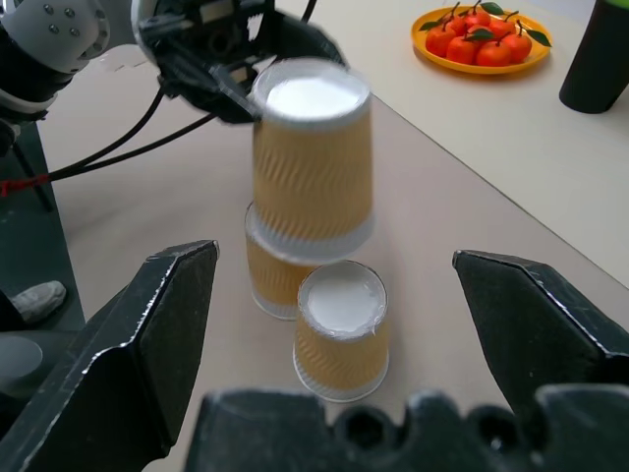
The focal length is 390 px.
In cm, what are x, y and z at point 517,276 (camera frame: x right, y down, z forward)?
(4.0, 0.8, 7.5)

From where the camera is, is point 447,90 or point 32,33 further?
point 447,90

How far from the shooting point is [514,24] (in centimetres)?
55.4

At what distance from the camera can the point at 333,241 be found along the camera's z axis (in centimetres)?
20.2

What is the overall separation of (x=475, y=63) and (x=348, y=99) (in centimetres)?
44.1

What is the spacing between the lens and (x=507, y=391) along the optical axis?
79mm

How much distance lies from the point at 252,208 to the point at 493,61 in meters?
0.437

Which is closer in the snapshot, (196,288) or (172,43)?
(196,288)

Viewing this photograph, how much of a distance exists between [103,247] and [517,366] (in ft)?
1.175

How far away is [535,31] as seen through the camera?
0.517 metres

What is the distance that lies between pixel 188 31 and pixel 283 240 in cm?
11.4

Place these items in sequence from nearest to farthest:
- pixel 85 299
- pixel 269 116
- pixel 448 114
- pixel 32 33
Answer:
pixel 269 116 → pixel 32 33 → pixel 85 299 → pixel 448 114

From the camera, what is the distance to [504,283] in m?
0.080

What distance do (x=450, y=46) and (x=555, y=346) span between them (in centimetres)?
55.6

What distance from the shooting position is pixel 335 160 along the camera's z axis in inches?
6.79

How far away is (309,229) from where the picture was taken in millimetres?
193

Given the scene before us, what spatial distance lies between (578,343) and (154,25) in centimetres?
20.0

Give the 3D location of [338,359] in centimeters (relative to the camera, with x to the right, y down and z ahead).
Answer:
(1.6, 7.1, 22.0)

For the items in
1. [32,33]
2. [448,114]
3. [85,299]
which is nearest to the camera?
[32,33]

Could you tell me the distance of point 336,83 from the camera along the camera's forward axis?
0.179 metres

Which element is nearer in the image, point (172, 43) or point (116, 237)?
point (172, 43)

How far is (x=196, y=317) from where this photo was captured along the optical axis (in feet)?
0.269

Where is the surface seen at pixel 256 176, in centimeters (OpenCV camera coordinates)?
(-2.6, -2.8, 18.8)
